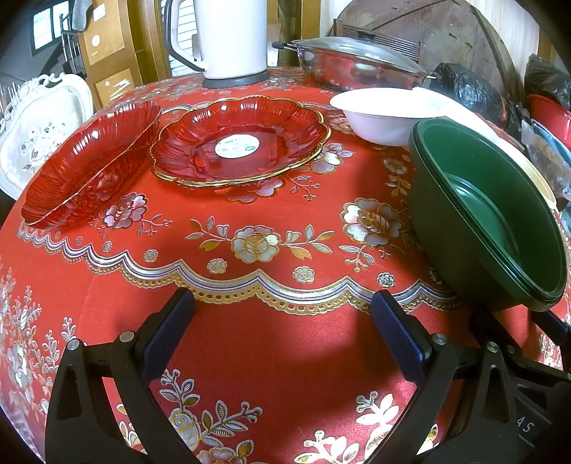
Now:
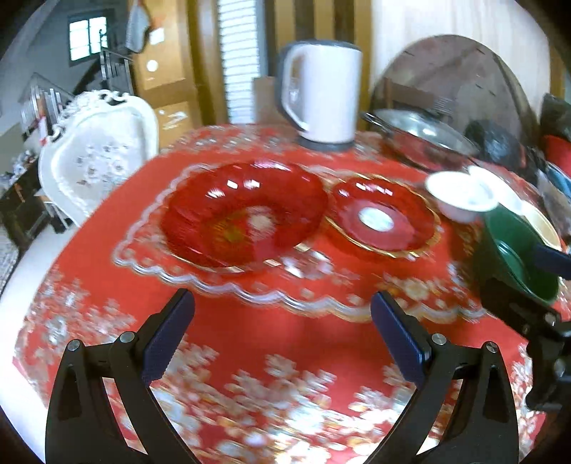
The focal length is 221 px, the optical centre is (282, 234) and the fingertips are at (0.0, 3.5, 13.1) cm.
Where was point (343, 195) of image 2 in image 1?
[194, 122]
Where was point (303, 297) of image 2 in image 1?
[103, 251]
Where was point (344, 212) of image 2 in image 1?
[191, 145]
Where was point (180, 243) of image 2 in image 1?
[36, 204]
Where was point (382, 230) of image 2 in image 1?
[236, 157]
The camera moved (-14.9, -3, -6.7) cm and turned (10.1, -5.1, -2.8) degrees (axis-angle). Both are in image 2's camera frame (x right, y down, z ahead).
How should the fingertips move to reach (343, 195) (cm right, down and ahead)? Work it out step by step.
Match in image 1: (194, 122)
Lens distortion: too large to triangulate
Estimated depth ≈ 28.7 cm
Right of the camera ≈ 8.1 cm
Down from the camera ≈ -5.2 cm
Offset = (right, down, depth) − fingertips = (8.1, -5.2, 28.7) − (0.0, 3.5, 13.1) = (8.1, -8.7, 15.6) cm
Between the fingers? no
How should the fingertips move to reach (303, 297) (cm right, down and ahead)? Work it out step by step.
Match in image 1: (103, 251)
Lens distortion: too large to triangulate
Estimated depth ≈ 20.6 cm
Right of the camera ≈ 2.0 cm
Down from the camera ≈ 6.1 cm
Offset = (right, down, depth) − fingertips = (2.0, 6.1, 20.6) − (0.0, 3.5, 13.1) = (2.0, 2.6, 7.5) cm
Between the fingers? no
